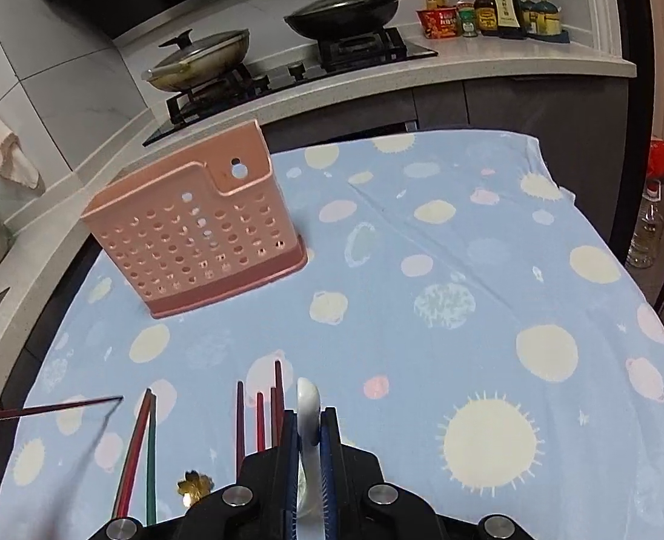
- What is the direct line distance between the spot at (195, 491) and the spot at (185, 136)? I need it in centimeters.
= 75.1
- Let me know the depth of the spot at (403, 163). I need it in centimeters.
= 48.9
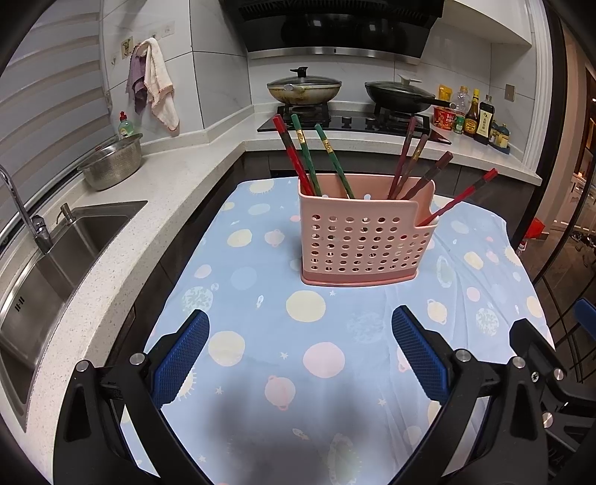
- What is the direct line distance between the spot at (311, 253) and the spot at (488, 241)? I need it in centimeters.
= 41.4
- Let me know the depth of the spot at (354, 113). I need it in centimeters.
= 97.2
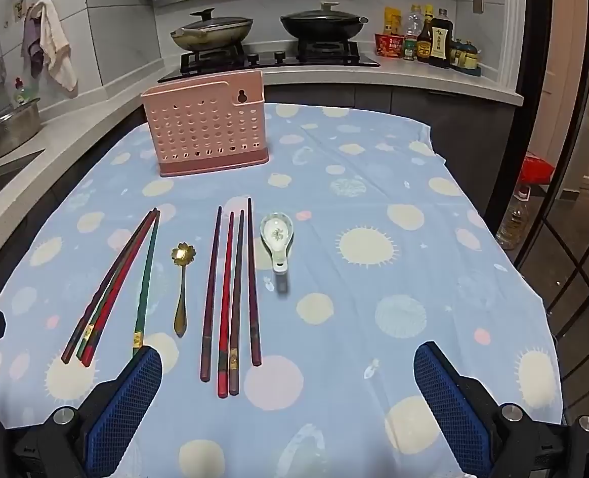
- What is the direct line distance between the spot at (261, 457) and the spot at (100, 258)? I need it in centimeters.
= 30.4
- Let me know the depth of the spot at (261, 457). I need it in centimeters.
= 17.8
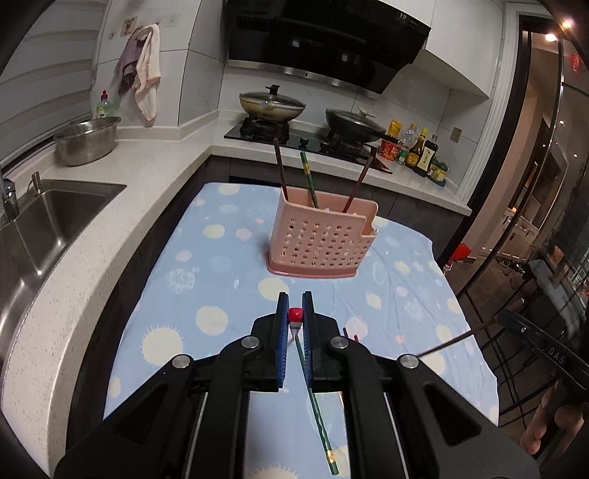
- What is the direct line distance between the spot at (414, 220) and the spot at (246, 353)? I need it in centimeters.
= 112.7
- Let me know the depth of the spot at (203, 370). I need it in centimeters.
= 6.4
